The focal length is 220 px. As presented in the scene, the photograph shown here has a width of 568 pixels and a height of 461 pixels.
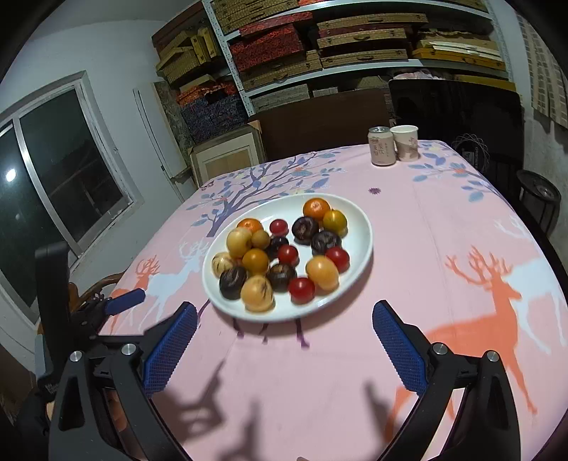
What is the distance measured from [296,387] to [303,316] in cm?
8.7

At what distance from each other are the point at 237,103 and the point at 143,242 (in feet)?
3.937

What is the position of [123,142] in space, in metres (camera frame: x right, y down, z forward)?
(-1.114, -0.686, 1.073)

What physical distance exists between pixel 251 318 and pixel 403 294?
17.7 centimetres

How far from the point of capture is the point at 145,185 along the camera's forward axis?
4.247ft

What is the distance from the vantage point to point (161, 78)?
1.206 m

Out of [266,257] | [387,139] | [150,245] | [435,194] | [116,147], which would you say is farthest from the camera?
[116,147]

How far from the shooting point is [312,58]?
0.955 meters

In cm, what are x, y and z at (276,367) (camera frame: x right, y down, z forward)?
(-1.1, 13.6, 20.9)

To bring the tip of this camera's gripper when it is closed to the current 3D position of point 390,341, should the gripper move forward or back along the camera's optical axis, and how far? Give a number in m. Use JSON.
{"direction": "back", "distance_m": 0.042}

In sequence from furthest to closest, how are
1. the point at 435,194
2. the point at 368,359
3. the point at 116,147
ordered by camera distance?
the point at 116,147 > the point at 435,194 > the point at 368,359

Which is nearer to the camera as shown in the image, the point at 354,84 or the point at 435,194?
the point at 435,194

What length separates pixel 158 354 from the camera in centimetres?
6.7

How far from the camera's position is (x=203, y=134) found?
156.6 cm

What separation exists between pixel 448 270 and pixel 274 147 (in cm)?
137.8

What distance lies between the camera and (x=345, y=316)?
0.234 m

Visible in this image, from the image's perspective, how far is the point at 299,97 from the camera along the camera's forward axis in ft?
3.914

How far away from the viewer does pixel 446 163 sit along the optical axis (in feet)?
1.303

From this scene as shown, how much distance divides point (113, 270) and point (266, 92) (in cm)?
154.3

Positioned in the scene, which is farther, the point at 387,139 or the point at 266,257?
the point at 387,139

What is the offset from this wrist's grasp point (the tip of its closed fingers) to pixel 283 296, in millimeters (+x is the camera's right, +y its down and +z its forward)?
(-5, 33, 145)

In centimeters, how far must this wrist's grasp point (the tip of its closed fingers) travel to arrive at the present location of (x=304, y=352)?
12.1

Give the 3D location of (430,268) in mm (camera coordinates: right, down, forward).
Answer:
(186, 34, 236)

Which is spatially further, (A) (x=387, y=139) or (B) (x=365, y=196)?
(A) (x=387, y=139)

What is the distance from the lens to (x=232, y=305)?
269mm

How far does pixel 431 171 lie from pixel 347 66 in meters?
1.041

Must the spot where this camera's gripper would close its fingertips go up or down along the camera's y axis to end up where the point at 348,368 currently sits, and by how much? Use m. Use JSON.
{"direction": "down", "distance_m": 0.090}
